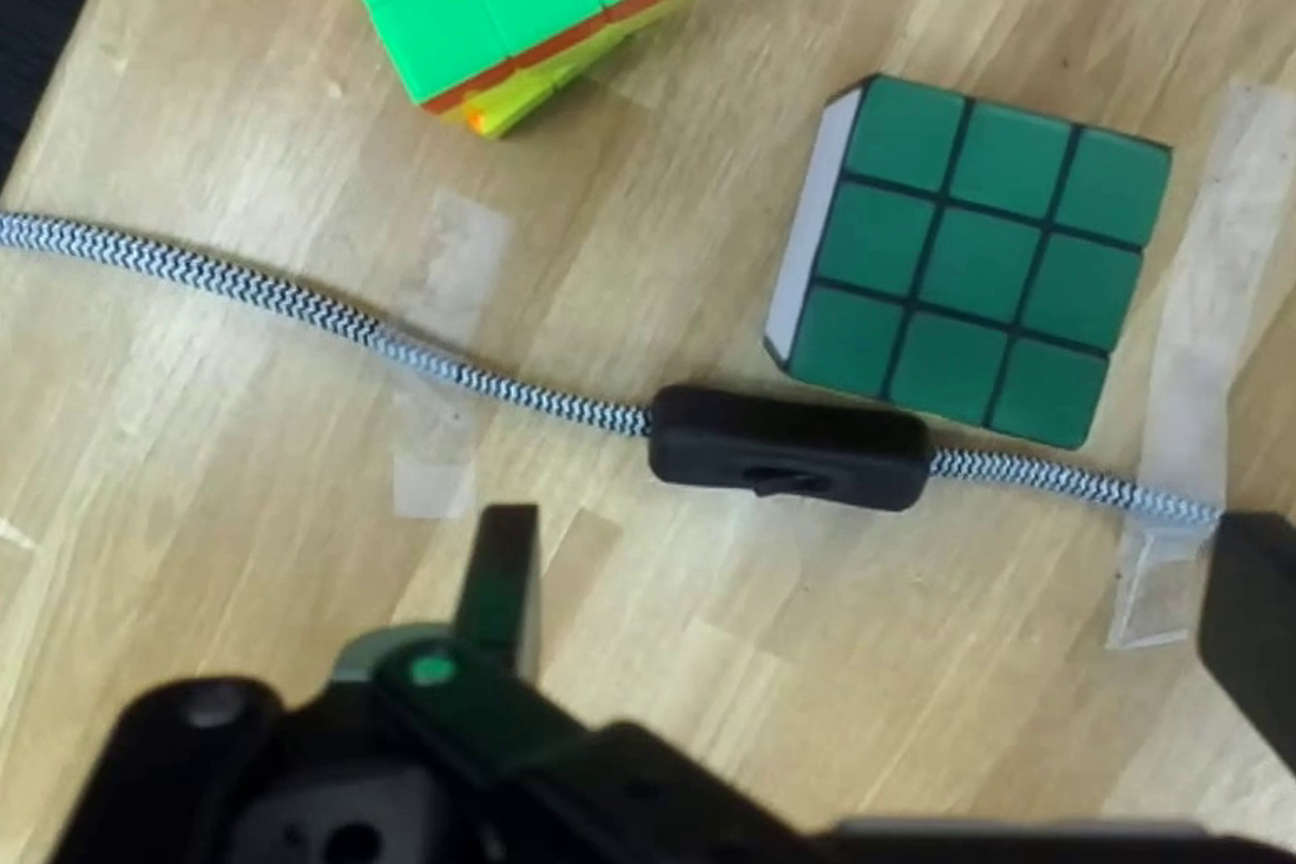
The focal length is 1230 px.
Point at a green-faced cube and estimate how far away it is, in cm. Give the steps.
Position in the image: (977, 216)
Endpoints: (926, 411), (1004, 107)
Apparent size = sqrt((1004 - 926)^2 + (411 - 107)^2) = 314 px
True size: about 5.4 cm
Distance from the camera = focal length * true size / apparent size = 1230 * 5.4 / 314 = 21.2 cm
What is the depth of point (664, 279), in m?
0.269
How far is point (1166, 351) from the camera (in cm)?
27.1
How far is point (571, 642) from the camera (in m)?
0.281
